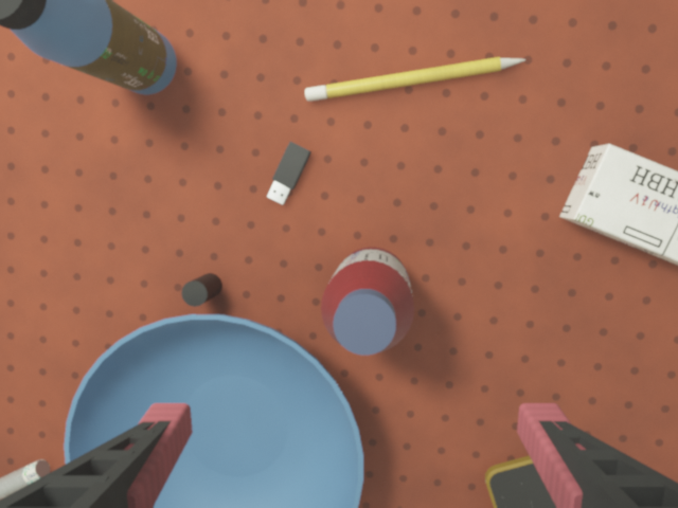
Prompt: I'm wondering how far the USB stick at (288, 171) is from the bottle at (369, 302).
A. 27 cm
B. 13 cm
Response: B. 13 cm

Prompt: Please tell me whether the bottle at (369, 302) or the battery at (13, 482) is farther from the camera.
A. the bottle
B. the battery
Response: B. the battery

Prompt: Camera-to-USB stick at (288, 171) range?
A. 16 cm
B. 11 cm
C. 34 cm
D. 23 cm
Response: C. 34 cm

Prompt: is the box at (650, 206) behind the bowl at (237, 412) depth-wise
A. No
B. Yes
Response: A. No

